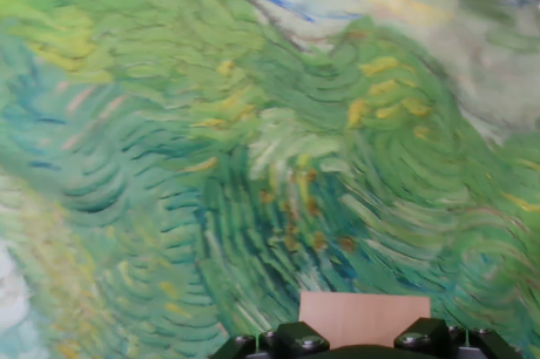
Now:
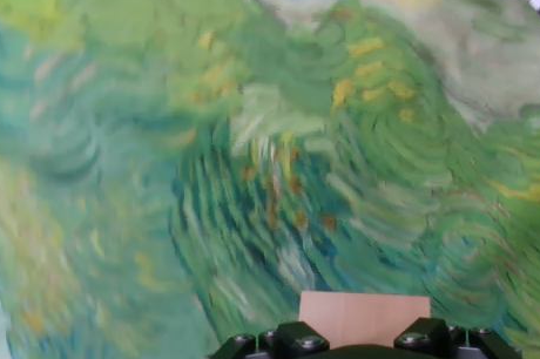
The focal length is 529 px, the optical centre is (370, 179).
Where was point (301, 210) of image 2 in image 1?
[318, 232]
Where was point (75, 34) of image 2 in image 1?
[100, 70]
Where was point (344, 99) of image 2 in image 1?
[358, 118]
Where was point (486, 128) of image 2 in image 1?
[502, 142]
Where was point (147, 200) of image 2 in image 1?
[171, 227]
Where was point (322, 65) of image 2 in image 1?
[335, 87]
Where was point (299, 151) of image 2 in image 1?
[316, 173]
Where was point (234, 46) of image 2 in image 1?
[251, 72]
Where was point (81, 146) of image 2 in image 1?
[109, 176]
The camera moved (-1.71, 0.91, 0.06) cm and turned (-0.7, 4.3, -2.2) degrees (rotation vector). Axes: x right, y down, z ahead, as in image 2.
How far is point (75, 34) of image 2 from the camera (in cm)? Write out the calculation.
In image 1: (100, 70)
Lens distortion: small
Without the rotation = (100, 70) rotated by (0.7, -4.3, 2.2) degrees = (52, 47)
Shift in x = 52 - 75 = -23 px
Pixels from centre = 52 - 370 = -318 px
Depth = (focal length * move right - pixels from centre * move ahead) / shift = (529 * (-1.71) - (-318) * 0.06) / (-23) = (-904.59 - (-19.08)) / (-23) = -885.51 / (-23) = 38.5 cm
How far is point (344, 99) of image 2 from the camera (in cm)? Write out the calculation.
In image 1: (358, 118)
Lens distortion: small
Without the rotation = (358, 118) rotated by (0.7, -4.3, 2.2) degrees = (321, 110)
Shift in x = 321 - 344 = -23 px
Pixels from centre = 321 - 370 = -49 px
Depth = (focal length * move right - pixels from centre * move ahead) / shift = (529 * (-1.71) - (-49) * 0.06) / (-23) = (-904.59 - (-2.94)) / (-23) = -901.65 / (-23) = 39.2 cm
